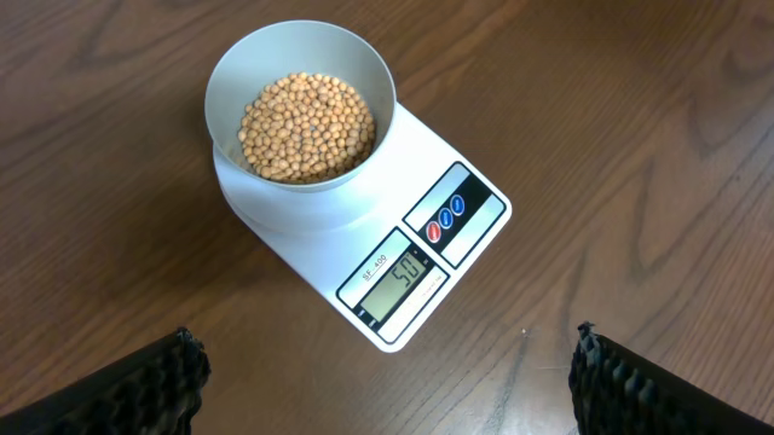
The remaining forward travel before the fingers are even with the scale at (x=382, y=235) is 18.5 cm.
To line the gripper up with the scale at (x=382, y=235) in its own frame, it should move 0.5 cm to the left and 6.7 cm down.
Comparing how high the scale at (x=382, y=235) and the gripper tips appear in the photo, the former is higher.
